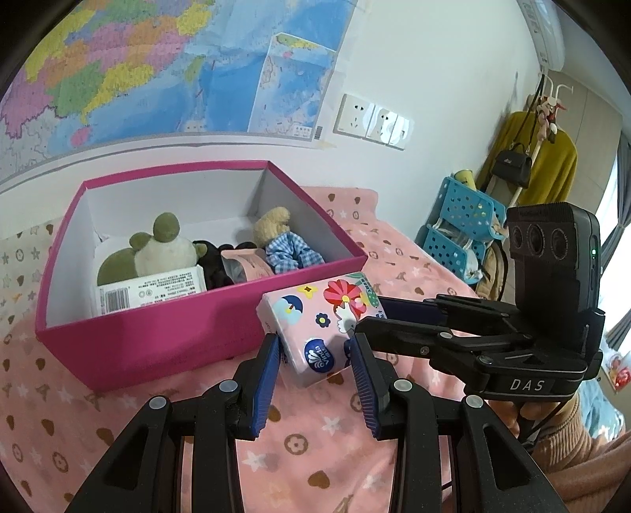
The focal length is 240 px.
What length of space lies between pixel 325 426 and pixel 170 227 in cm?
22.7

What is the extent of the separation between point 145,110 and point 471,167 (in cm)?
110.8

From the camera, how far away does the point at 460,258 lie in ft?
2.553

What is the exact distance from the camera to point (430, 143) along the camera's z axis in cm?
58.1

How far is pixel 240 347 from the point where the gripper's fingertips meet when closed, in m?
0.111

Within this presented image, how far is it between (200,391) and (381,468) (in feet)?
0.578

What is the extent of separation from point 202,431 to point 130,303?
169 millimetres

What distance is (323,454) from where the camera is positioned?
0.544ft

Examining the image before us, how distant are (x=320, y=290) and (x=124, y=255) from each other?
203mm

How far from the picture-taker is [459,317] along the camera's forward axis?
148 millimetres

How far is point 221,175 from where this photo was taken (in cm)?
31.0

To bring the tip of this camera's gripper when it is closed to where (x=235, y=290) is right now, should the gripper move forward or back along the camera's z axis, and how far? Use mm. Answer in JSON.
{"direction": "forward", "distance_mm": 22}

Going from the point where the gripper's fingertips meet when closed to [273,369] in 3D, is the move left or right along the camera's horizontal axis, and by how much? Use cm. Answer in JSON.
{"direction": "left", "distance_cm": 1.8}

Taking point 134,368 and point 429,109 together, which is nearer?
point 134,368

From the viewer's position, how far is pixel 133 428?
1.85 inches

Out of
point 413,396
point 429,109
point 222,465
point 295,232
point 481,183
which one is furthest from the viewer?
point 481,183

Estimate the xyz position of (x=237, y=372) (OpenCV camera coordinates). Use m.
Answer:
(-0.031, 0.038, 0.086)

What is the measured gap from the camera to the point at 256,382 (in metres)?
0.079

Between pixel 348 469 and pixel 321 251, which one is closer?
pixel 348 469

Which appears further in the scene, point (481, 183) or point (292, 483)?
point (481, 183)

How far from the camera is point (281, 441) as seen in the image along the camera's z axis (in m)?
0.168

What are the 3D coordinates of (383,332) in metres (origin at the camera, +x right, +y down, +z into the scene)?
(0.033, 0.028, 0.116)

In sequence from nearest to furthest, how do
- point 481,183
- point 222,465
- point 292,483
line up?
point 222,465 → point 292,483 → point 481,183

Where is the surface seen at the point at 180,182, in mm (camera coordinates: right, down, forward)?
(-187, -129, 280)

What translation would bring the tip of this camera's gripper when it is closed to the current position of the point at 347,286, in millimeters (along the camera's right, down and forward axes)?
(18, -29, 8)

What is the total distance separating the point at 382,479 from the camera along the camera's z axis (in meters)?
0.153

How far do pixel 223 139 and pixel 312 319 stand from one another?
333 mm
